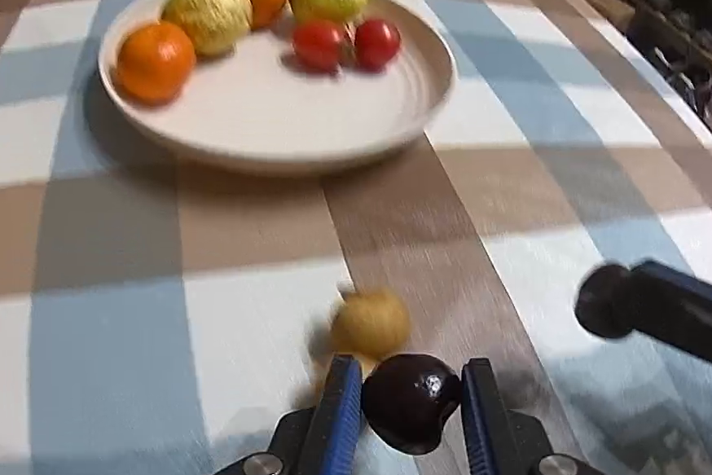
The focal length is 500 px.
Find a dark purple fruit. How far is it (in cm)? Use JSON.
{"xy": [408, 414], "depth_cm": 11.8}
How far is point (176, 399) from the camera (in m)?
0.15
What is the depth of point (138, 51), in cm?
20.3
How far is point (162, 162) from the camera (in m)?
0.21
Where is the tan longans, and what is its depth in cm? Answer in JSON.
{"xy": [370, 323], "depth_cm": 16.2}
